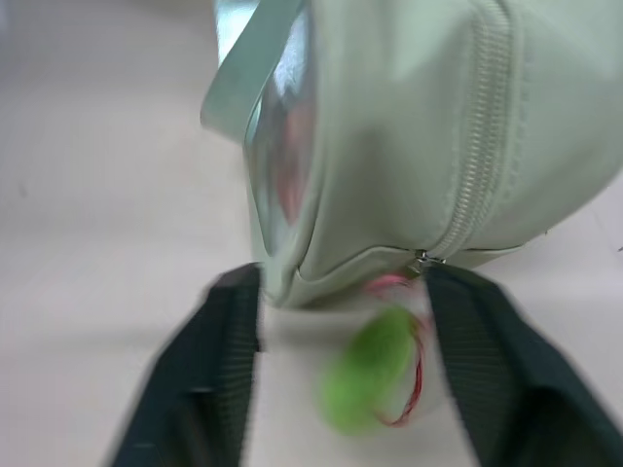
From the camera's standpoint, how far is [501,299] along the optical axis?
0.077 metres

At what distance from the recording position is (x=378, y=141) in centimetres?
8.1

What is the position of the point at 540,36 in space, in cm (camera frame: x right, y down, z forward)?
(4.8, -4.1, 7.9)

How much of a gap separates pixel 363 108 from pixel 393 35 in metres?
0.017

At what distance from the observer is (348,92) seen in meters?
0.077

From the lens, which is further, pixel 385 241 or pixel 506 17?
pixel 385 241

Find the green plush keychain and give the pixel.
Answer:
[369, 368]

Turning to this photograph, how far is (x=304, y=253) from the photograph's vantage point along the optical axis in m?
0.109

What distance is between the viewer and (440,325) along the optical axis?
9.2 cm

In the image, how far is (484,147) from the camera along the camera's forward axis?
0.085 meters

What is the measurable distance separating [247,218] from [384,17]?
5.55 inches

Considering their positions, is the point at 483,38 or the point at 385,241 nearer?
the point at 483,38

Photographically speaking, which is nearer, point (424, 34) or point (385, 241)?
point (424, 34)

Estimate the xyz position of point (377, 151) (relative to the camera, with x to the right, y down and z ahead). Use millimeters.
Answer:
(15, -18, 83)

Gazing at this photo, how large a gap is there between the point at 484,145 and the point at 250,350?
0.067 metres

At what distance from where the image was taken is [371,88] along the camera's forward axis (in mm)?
77

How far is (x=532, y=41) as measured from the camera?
0.079 meters

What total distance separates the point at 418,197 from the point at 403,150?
0.012m
